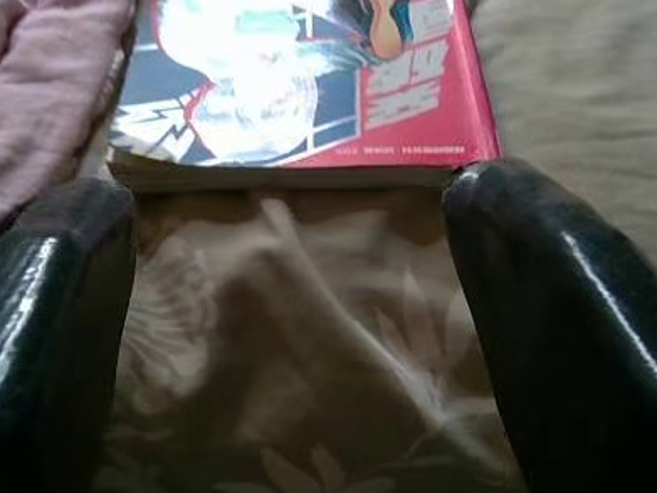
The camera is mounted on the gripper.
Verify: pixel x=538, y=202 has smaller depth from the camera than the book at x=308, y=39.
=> Yes
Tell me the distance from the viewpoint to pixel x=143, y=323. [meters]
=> About 0.241 m
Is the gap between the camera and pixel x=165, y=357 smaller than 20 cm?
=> No
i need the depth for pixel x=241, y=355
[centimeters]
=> About 23.9 cm
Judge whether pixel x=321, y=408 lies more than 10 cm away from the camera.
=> Yes
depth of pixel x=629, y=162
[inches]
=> About 10.4 in
